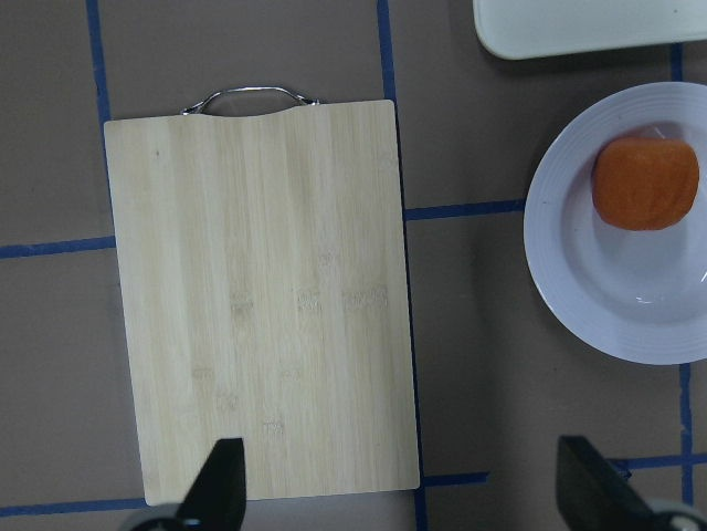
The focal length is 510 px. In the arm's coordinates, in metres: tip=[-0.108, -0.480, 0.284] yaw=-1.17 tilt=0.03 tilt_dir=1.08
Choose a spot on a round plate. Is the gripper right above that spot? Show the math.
Round plate: pixel (626, 290)
Where the gripper would land: (378, 308)
Gap right in the image ≈ 0.209 m
Gap up in the image ≈ 0.015 m
Image right, in the arm's axes = (cos(yaw), sin(yaw)) = (cos(-1.17), sin(-1.17)) = (0.390, -0.921)
Image up, in the arm's axes = (-sin(yaw), cos(yaw)) = (0.921, 0.390)
Move = gap right · image right + gap up · image up = 0.209 · (0.390, -0.921) + 0.015 · (0.921, 0.390) = (0.095, -0.187) m
Goal = tip + move = (-0.108, -0.480) + (0.095, -0.187) = (-0.013, -0.667) m
Distance to move = √(0.095² + (-0.187)²) = 0.210 m
Lined up (within 0.02 m)? 0.210 ≥ 0.02, so no
